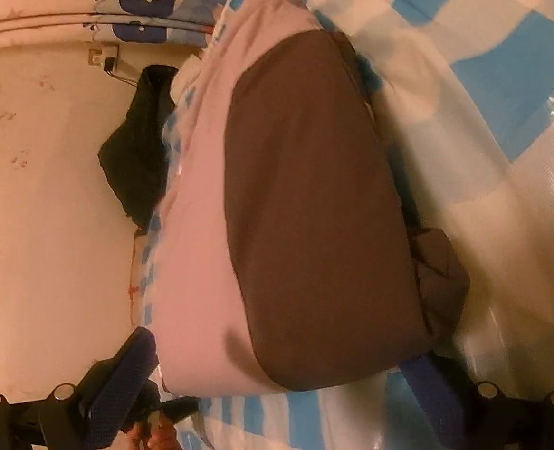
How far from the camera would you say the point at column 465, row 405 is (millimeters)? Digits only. 58
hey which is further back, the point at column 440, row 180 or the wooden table not in frame
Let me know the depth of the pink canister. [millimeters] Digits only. not in this picture
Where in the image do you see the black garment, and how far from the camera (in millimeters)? column 140, row 154, 926 mm
